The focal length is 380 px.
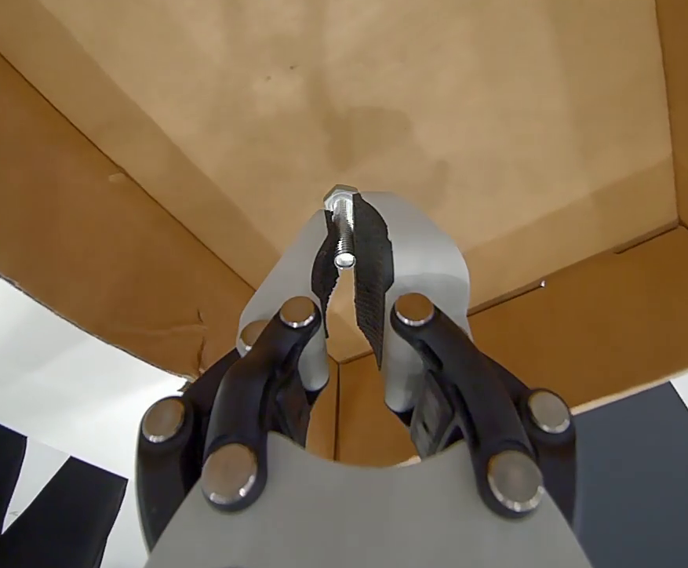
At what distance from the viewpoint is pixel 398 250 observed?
0.337 feet

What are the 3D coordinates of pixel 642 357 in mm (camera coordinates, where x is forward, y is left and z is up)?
(153, -125, -33)

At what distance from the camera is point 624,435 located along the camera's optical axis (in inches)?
27.11

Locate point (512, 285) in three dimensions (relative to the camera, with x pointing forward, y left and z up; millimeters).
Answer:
(201, -89, -2)

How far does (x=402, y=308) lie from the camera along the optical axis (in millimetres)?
89

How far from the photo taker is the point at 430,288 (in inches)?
3.92

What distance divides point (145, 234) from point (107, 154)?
35 millimetres

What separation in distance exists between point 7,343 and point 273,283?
0.780 feet

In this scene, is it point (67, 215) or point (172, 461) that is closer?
point (172, 461)

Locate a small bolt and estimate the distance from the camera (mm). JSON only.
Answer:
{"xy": [341, 223], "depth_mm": 128}

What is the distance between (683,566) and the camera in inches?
21.60

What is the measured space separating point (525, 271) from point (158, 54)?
0.613 feet

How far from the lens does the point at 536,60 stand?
0.384ft

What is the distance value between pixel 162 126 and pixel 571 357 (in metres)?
0.198

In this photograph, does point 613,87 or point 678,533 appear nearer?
point 613,87

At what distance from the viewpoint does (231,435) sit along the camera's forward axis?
0.229 ft

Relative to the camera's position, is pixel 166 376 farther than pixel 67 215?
Yes

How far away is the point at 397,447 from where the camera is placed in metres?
0.195
